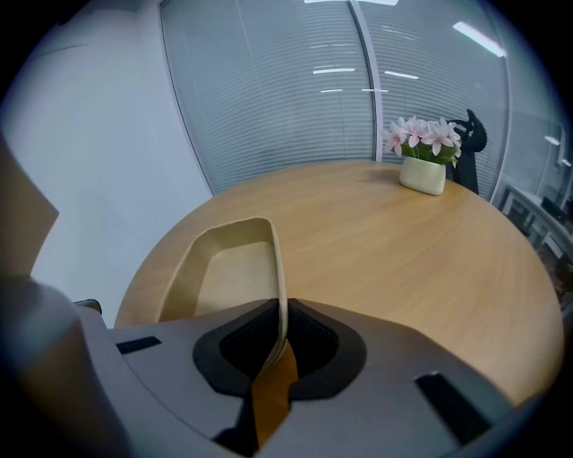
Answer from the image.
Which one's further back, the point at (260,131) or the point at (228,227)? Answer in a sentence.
Depth comparison of the point at (260,131) and the point at (228,227): the farther is the point at (260,131).
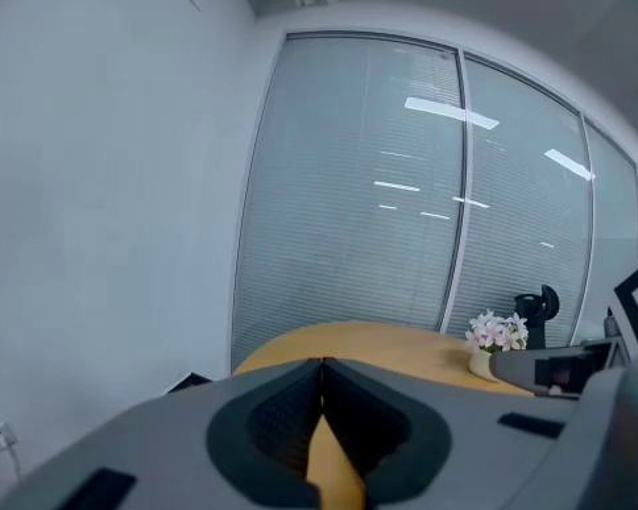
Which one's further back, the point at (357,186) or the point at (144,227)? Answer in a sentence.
Depth comparison of the point at (357,186) and the point at (144,227): the farther is the point at (357,186).
